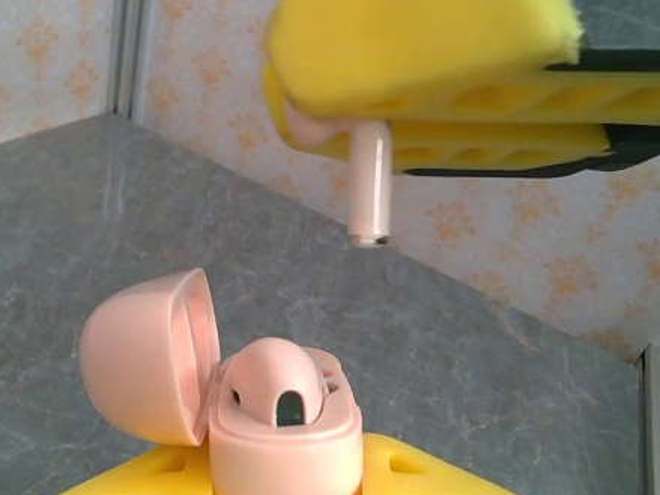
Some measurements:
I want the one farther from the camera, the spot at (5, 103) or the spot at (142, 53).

spot at (142, 53)

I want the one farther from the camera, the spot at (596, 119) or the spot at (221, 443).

spot at (596, 119)

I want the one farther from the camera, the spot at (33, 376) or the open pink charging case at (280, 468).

spot at (33, 376)

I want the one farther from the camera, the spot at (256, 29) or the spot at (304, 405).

spot at (256, 29)

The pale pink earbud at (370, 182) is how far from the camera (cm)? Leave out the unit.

8.7

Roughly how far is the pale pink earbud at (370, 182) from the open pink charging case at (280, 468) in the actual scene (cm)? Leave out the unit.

4.1

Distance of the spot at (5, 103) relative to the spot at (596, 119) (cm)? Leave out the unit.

71.4

